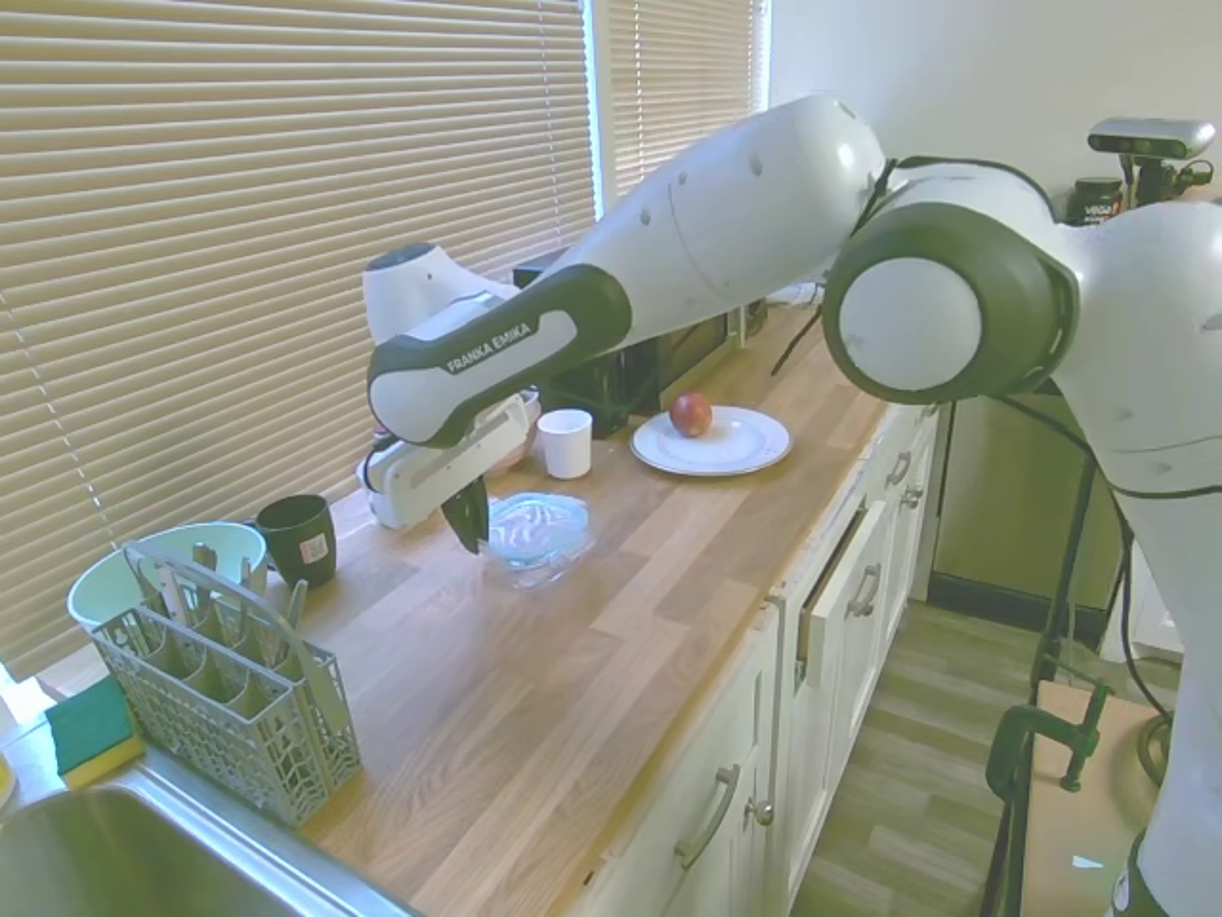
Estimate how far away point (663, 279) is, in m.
0.492
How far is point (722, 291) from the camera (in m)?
0.494
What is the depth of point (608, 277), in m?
0.492
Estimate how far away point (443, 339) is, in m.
0.564
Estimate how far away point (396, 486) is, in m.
0.732
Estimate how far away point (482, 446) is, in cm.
81.3
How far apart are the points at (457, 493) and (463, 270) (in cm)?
25.2
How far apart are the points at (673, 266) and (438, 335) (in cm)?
20.6
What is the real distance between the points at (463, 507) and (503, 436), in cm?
8.9
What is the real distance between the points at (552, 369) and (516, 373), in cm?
2.9
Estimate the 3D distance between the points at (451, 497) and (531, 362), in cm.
31.7
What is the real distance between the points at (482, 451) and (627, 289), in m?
0.368
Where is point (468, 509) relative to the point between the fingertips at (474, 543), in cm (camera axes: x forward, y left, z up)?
-4.2, -0.1, 4.3
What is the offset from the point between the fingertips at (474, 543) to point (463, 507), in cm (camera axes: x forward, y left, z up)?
-5.0, 0.4, 4.5
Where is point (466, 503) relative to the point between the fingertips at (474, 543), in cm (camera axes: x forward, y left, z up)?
-4.7, 0.0, 5.0
